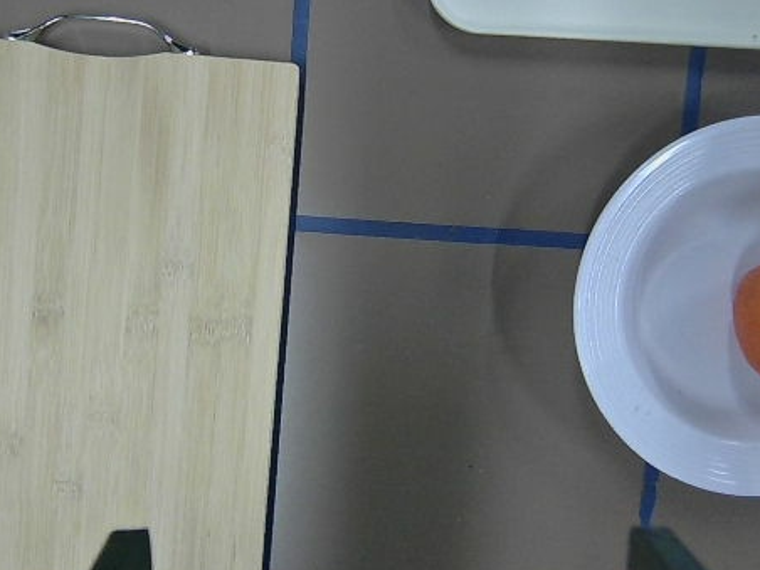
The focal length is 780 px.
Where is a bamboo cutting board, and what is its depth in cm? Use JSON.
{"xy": [88, 205], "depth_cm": 46.3}
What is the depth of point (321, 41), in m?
0.470
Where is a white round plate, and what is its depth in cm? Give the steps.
Location: (749, 190)
Edges: (715, 125), (715, 490)
Apparent span = 490 - 125 = 365 px
Actual span: about 21.3 cm
Distance = focal length * actual span / apparent span = 780 * 21.3 / 365 = 45.5 cm
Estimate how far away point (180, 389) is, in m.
0.472
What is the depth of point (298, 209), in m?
0.478
